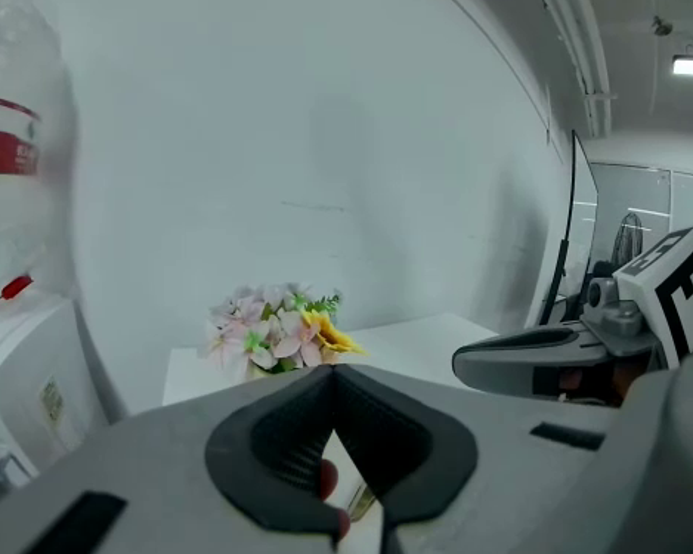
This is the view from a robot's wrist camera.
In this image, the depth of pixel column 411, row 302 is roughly 77.5 cm.
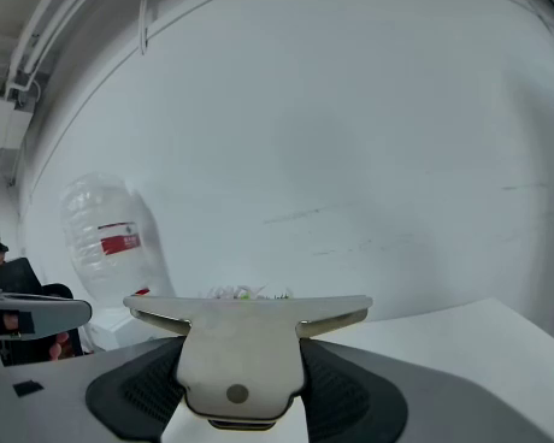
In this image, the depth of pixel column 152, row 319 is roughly 8.6 cm.
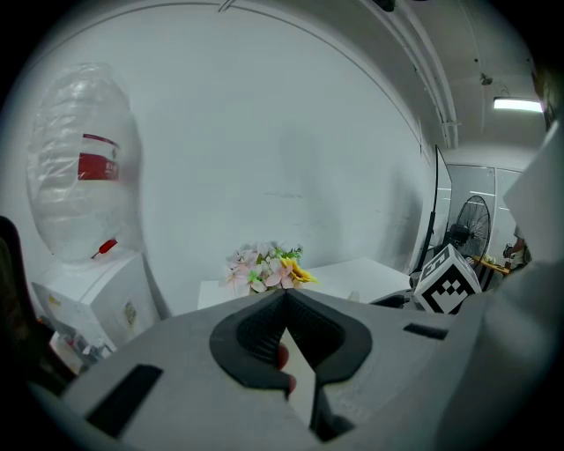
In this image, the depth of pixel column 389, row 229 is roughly 96.7 cm.
